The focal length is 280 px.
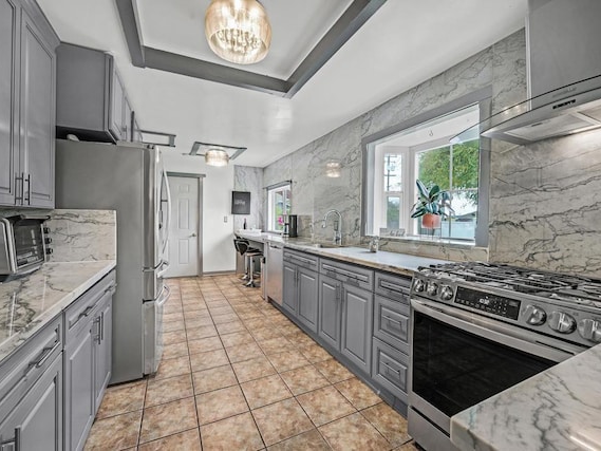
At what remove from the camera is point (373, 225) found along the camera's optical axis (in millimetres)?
3110

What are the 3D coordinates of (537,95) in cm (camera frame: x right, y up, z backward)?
(114, 63, -137)

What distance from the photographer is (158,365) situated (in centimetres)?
230

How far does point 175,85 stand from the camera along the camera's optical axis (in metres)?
2.49

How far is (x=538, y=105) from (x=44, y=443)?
93.1 inches

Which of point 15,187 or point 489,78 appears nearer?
point 15,187

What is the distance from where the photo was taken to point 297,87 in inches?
95.4

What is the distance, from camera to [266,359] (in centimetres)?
244

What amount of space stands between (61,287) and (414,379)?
1.82 m

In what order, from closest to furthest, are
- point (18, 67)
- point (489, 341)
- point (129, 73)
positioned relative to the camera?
1. point (489, 341)
2. point (18, 67)
3. point (129, 73)

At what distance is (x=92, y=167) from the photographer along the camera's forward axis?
1.98 meters

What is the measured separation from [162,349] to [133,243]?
1.06 m

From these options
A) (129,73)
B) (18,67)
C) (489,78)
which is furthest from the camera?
(129,73)

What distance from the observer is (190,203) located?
5.77 m

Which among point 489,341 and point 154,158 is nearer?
point 489,341

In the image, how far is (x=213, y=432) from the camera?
63.3 inches

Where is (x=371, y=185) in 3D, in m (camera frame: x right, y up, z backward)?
(0.78, 0.44, -3.09)

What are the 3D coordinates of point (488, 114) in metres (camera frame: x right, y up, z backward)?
(1.26, 0.74, -1.89)

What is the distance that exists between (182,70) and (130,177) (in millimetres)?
950

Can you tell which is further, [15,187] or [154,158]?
[154,158]

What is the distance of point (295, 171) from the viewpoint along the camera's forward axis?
486cm

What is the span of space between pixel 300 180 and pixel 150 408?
3.59 metres

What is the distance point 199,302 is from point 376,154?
3126 mm
